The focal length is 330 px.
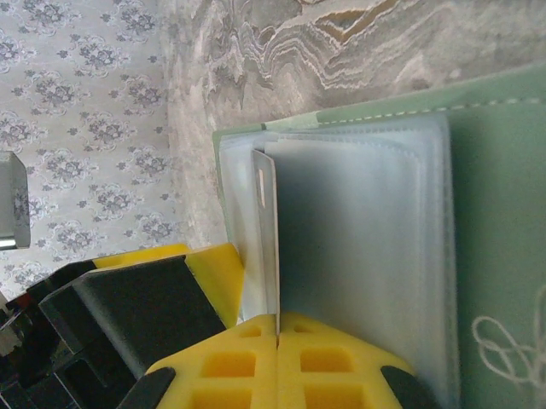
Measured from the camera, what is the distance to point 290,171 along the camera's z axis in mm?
103

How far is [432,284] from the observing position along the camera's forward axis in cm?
6.0

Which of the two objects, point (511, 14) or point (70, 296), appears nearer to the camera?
point (511, 14)

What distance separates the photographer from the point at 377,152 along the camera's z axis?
0.068m

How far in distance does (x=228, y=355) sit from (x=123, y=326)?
55 mm

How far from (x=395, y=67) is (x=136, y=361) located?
0.375ft

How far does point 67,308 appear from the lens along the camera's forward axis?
0.354 feet

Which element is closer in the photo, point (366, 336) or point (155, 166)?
point (366, 336)

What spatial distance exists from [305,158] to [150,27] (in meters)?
0.565

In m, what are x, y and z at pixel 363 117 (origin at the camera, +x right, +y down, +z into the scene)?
(0.020, -0.020, 0.074)

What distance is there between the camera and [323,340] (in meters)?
0.074

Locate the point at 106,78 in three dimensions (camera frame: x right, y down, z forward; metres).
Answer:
(-0.268, -0.201, 0.526)

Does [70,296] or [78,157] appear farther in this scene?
[78,157]

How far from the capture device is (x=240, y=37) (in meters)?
0.154

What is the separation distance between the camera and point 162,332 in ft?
0.377

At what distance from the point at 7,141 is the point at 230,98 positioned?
1.593ft

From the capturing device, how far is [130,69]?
538mm

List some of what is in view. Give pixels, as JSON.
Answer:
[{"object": "credit card", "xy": [266, 230]}]
